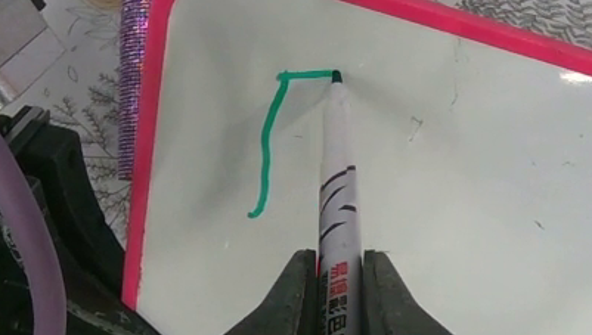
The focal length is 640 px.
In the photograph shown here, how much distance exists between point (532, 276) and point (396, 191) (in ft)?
0.192

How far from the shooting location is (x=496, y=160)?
19.1 centimetres

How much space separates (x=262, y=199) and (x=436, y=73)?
0.237ft

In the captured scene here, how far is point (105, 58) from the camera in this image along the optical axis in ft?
1.250

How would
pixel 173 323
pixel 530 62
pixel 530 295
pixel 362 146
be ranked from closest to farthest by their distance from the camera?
pixel 530 62 < pixel 362 146 < pixel 530 295 < pixel 173 323

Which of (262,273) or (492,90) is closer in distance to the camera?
(492,90)

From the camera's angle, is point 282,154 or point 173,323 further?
point 173,323

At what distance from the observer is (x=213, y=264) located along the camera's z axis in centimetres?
23.5

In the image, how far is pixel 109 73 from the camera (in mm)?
381

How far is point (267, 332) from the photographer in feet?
0.314

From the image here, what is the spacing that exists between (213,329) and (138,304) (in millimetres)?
31

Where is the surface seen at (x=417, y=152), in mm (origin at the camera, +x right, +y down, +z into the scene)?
(37, -4, 194)

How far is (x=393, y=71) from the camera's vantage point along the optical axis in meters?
0.182

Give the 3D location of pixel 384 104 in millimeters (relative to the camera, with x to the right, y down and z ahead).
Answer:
(26, -19, 188)

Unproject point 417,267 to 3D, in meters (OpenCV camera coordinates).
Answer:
(0.042, 0.035, 0.219)

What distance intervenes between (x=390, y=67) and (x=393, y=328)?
10.1 cm

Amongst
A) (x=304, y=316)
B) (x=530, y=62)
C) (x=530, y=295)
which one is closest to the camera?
(x=304, y=316)

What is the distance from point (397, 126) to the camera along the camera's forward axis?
0.627 feet

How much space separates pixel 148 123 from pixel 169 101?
0.012m

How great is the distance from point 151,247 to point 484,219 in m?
0.119

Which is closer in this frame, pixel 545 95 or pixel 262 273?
pixel 545 95

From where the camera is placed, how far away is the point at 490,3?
40.6 centimetres

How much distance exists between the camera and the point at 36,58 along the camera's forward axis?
191 millimetres
